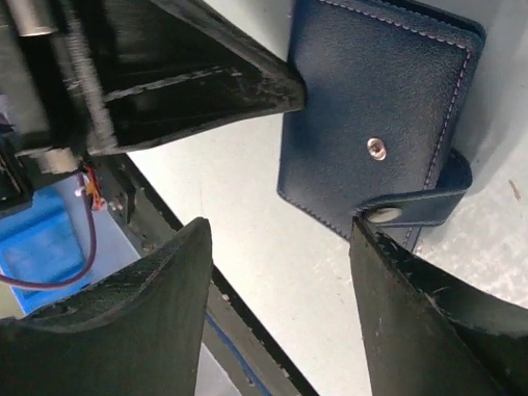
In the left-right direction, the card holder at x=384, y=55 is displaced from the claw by 1.3 in to the right.
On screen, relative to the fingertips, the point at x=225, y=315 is lower.
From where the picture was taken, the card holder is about 5.8 in away.
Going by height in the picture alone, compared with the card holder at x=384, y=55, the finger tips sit lower.
